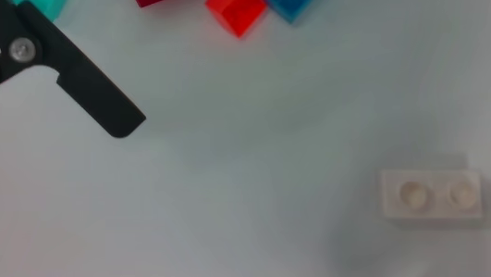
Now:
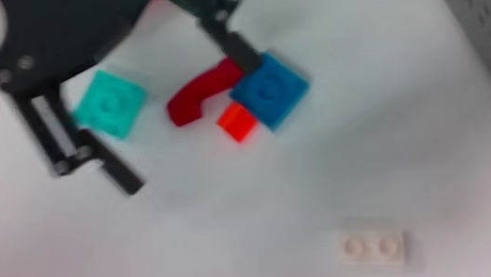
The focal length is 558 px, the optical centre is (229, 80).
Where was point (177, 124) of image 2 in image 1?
[141, 2]
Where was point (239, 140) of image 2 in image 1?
[239, 32]
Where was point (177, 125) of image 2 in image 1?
[143, 4]
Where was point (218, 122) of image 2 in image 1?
[208, 2]
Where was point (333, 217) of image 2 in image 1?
[379, 149]
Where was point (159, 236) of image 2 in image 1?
[112, 172]
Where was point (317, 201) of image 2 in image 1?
[356, 126]
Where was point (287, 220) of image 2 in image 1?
[310, 153]
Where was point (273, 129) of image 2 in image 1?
[292, 16]
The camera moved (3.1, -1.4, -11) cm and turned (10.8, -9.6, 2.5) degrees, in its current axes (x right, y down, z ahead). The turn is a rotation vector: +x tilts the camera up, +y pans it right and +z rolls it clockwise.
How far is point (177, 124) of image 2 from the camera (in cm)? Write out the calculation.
Match in image 1: (141, 2)
Lens distortion: small
With the camera's turn undone = (141, 2) rotated by (-10.8, 9.6, -2.5) degrees = (235, 110)
Parallax in x = 235 − 177 = 58 px
Pixels from centre = 235 − 229 = 6 px
Depth = (focal length × move right − pixels from centre × move ahead) ÷ parallax = (558 × 3.1 − 6 × (-11)) ÷ 58 = (1729.8 − (-66)) ÷ 58 = 1795.8 ÷ 58 = 31.0 cm
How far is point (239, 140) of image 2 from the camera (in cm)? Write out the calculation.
Match in image 1: (239, 32)
Lens distortion: small
With the camera's turn undone = (239, 32) rotated by (-10.8, 9.6, -2.5) degrees = (334, 135)
Parallax in x = 334 − 239 = 95 px
Pixels from centre = 334 − 229 = 105 px
Depth = (focal length × move right − pixels from centre × move ahead) ÷ parallax = (558 × 3.1 − 105 × (-11)) ÷ 95 = (1729.8 − (-1155)) ÷ 95 = 2884.8 ÷ 95 = 30.4 cm
